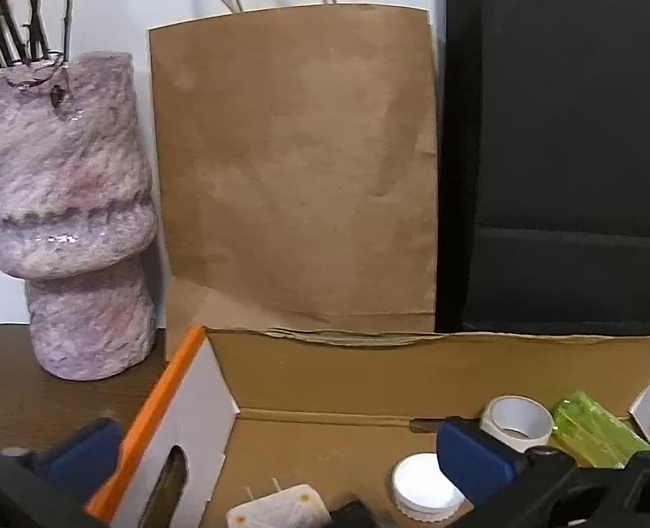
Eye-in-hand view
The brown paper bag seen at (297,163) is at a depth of 33 centimetres.
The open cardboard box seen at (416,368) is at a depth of 30 centimetres.
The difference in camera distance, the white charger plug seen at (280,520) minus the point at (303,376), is -13 centimetres.
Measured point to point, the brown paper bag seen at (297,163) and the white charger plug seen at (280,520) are 23 centimetres apart.
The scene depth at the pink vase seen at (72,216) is 30 centimetres.
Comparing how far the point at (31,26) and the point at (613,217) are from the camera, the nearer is the point at (31,26).
